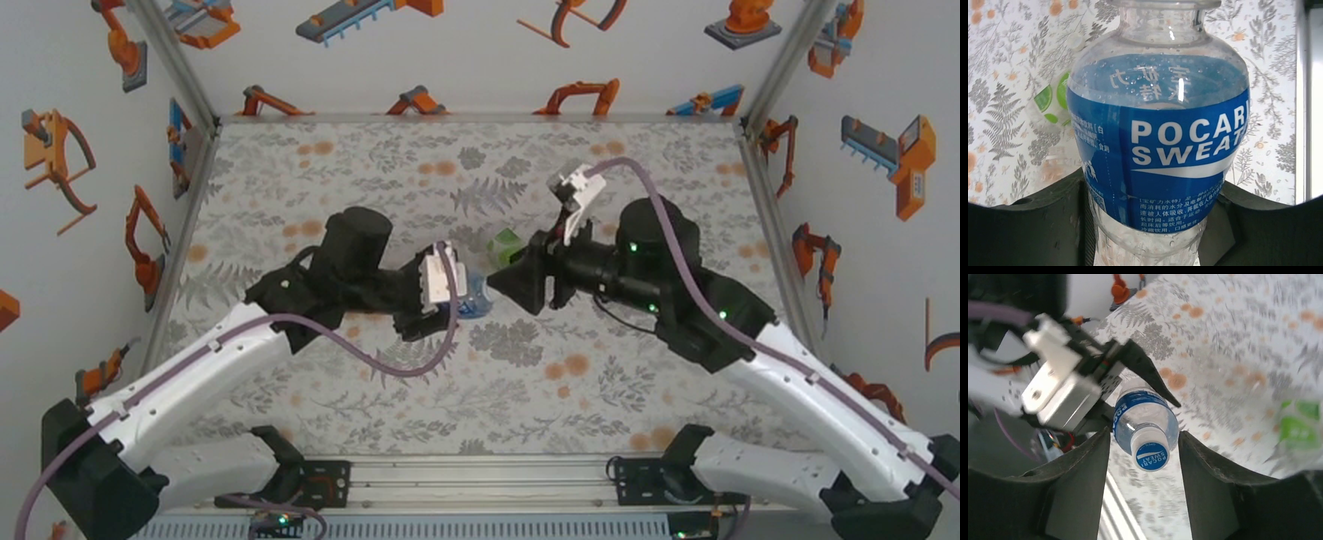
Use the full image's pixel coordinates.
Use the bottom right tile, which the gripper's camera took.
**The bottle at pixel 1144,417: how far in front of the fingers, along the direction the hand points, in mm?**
39 mm

